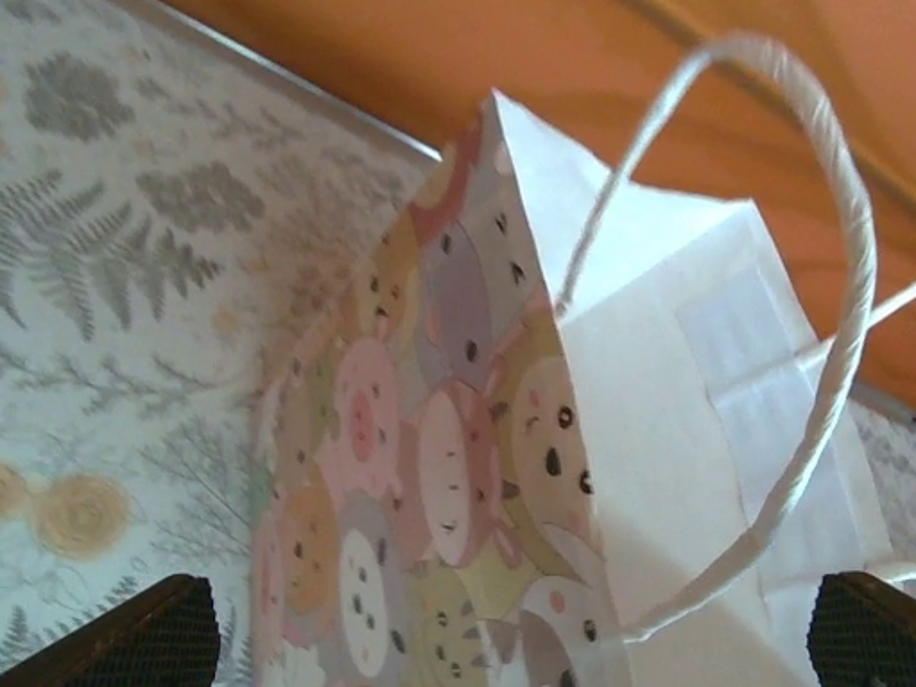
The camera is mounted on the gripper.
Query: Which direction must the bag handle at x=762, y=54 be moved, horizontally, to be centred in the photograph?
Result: left
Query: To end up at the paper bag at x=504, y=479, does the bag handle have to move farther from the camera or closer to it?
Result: farther
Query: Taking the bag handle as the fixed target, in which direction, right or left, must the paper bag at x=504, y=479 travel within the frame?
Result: right
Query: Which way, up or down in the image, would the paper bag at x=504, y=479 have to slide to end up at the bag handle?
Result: up
